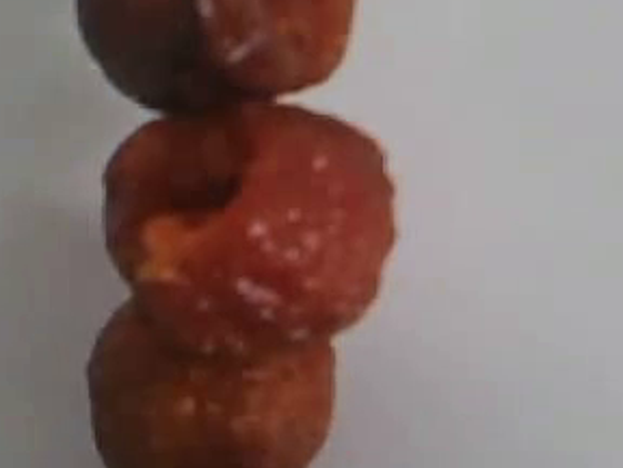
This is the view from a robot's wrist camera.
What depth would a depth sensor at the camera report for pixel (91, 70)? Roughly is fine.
About 134 mm.
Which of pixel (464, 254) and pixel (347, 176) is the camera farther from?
Pixel (464, 254) sits farther back.
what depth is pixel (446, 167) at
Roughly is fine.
That's 124 mm.
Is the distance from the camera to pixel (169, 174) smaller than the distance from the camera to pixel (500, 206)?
Yes
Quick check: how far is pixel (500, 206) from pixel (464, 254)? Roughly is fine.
Around 7 mm, point to point.
